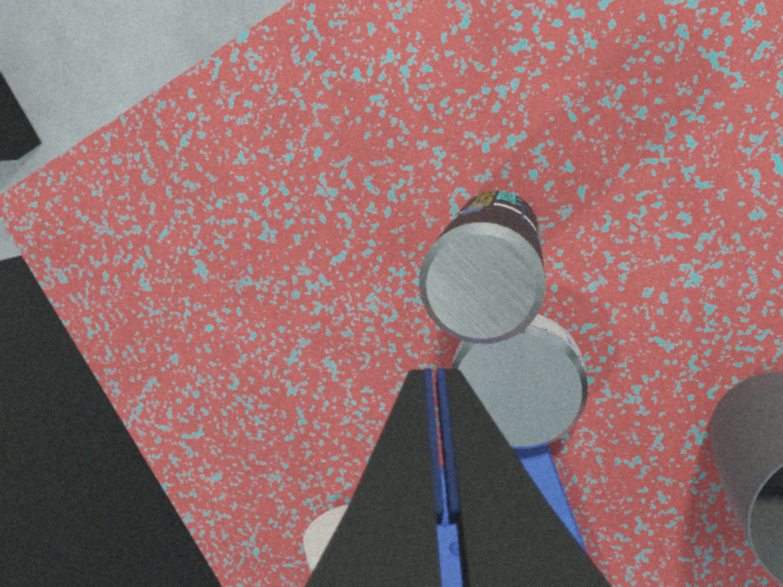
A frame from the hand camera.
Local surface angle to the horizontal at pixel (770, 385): 81°
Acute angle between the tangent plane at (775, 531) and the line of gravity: 5°
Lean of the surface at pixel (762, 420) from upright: 3°
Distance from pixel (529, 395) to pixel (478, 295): 14 centimeters
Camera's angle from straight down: 21°
